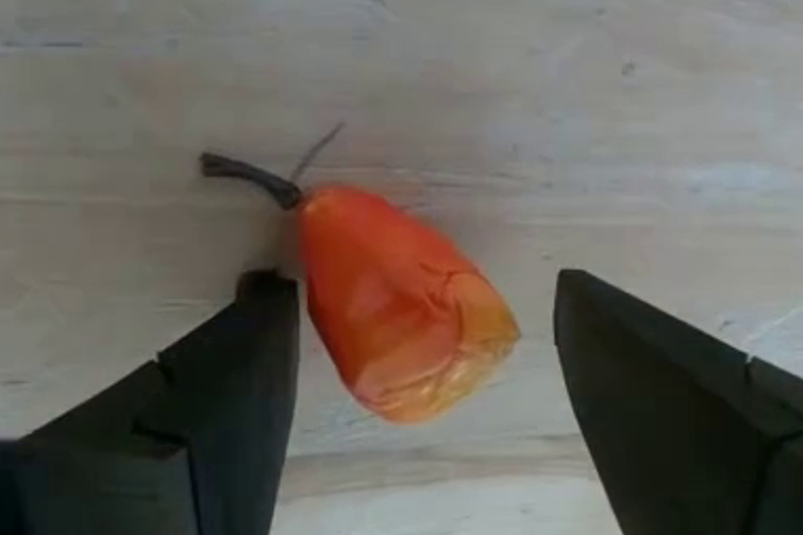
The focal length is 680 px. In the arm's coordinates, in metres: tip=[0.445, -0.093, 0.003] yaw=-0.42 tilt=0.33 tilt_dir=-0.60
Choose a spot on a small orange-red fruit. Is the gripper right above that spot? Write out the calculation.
Small orange-red fruit: at (399, 306)
Going straight down, the gripper lands at: (420, 294)
Error right in the picture ≈ -0.009 m
Error up in the picture ≈ 0.009 m
Picture right, in the arm's axes = (cos(yaw), sin(yaw)) = (cos(-0.42), sin(-0.42)) = (0.913, -0.408)
Picture up, in the arm's axes = (-sin(yaw), cos(yaw)) = (0.408, 0.913)
Move = error right · picture right + error up · picture up = -0.009 · (0.913, -0.408) + 0.009 · (0.408, 0.913) = (-0.005, 0.012) m
Goal = tip + move = (0.445, -0.093) + (-0.005, 0.012) = (0.440, -0.081) m
Length of the move = √((-0.005)² + 0.012²) = 0.013 m
Lined up (within 0.02 m)? 0.013 < 0.02, so yes
